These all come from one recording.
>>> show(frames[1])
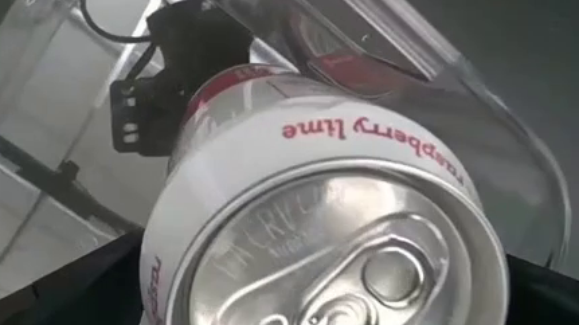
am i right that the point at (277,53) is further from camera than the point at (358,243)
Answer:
yes
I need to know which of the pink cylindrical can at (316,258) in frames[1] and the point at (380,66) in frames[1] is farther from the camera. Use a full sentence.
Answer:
Of the two, the pink cylindrical can at (316,258) in frames[1] and the point at (380,66) in frames[1], the farther is the point at (380,66) in frames[1].
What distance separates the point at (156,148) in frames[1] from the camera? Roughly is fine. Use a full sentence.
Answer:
The distance between the camera and the point at (156,148) in frames[1] comes out to 19 centimeters.
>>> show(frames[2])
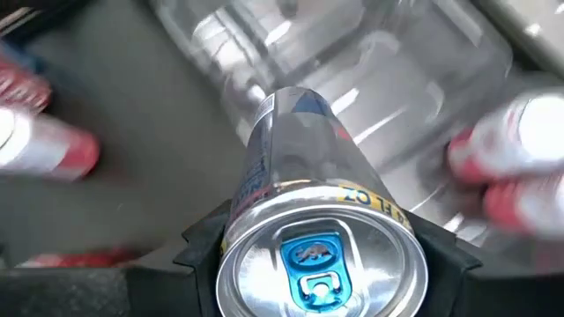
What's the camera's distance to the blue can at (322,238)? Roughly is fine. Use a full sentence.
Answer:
The blue can at (322,238) is at a depth of 8 centimeters.
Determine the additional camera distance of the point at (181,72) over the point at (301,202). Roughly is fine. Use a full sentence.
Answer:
Subtracting the depth of the point at (301,202) from that of the point at (181,72) gives 35 centimeters.
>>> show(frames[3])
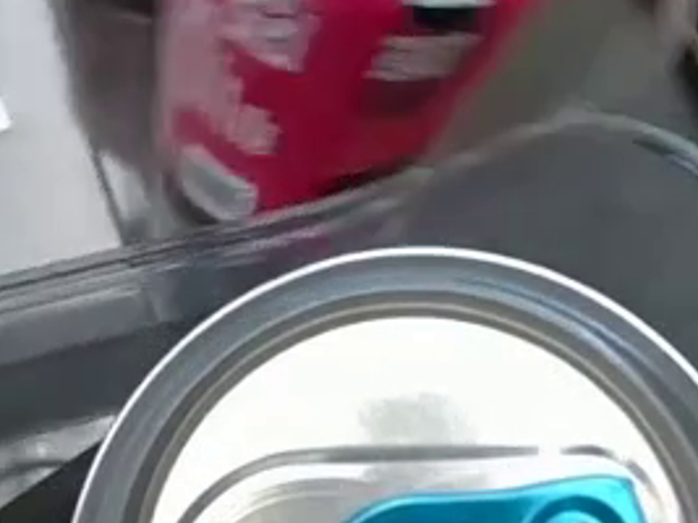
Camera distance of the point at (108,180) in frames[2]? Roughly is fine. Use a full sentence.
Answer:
In camera coordinates, the point at (108,180) in frames[2] has a depth of 40 centimeters.
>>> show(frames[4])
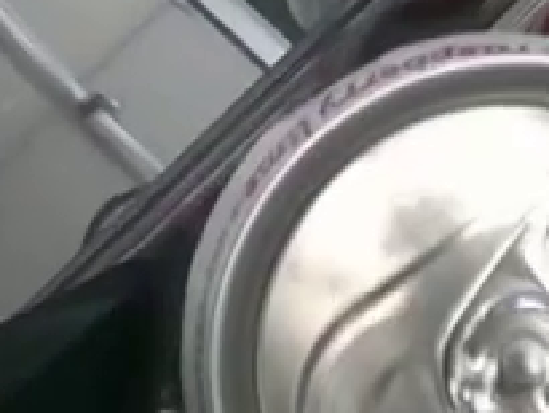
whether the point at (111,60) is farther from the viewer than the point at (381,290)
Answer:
yes
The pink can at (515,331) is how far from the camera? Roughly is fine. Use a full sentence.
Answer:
The pink can at (515,331) is at a depth of 8 centimeters.
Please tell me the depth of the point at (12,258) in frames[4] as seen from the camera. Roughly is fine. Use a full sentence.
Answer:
The point at (12,258) in frames[4] lies at roughly 21 centimeters from the camera.
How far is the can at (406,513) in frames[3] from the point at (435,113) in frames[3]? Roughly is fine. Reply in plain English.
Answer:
Straight-line distance, the can at (406,513) in frames[3] to the point at (435,113) in frames[3]: 11 centimeters.
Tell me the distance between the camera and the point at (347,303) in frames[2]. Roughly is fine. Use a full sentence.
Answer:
The camera sees the point at (347,303) in frames[2] at a depth of 8 centimeters.
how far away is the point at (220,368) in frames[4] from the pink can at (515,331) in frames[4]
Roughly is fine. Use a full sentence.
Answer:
The vector from the pink can at (515,331) in frames[4] to the point at (220,368) in frames[4] has a length of 3 centimeters.
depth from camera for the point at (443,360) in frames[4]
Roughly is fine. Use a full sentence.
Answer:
The picture puts the point at (443,360) in frames[4] at a depth of 8 centimeters.
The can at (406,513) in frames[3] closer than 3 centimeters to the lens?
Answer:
no
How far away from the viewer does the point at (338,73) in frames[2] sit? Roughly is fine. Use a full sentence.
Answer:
The depth of the point at (338,73) in frames[2] is 40 centimeters.
